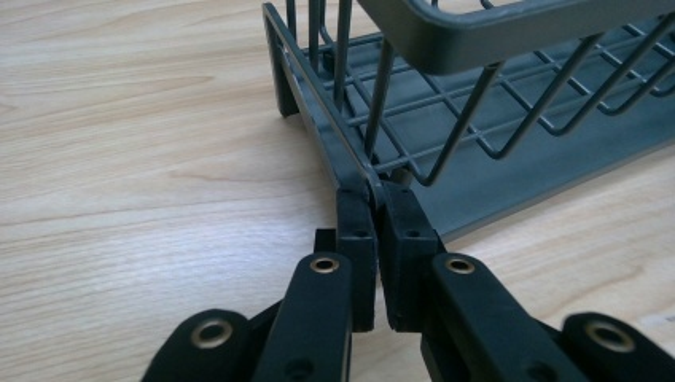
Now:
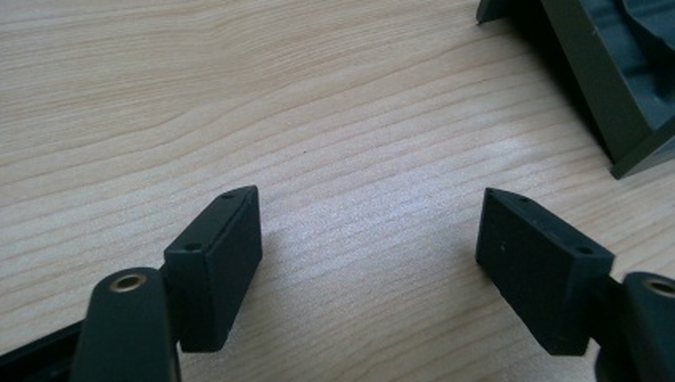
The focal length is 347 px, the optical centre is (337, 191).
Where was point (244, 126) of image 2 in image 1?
out of view
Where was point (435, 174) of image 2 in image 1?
out of view
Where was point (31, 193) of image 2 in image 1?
out of view
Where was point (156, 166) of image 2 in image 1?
out of view
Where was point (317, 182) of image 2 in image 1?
out of view
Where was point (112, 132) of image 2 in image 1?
out of view
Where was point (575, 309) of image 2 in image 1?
on the gripper
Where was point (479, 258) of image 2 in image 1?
on the gripper
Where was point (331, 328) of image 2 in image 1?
out of view
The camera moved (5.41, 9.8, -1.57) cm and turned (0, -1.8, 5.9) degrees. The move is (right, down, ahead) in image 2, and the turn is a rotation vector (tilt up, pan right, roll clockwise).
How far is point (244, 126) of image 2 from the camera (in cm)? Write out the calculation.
In image 1: out of view, so can't triangulate
Depth ≈ 13.2 cm
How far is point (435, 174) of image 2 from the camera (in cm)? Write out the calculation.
In image 1: out of view, so can't triangulate
Depth ≈ 12.3 cm
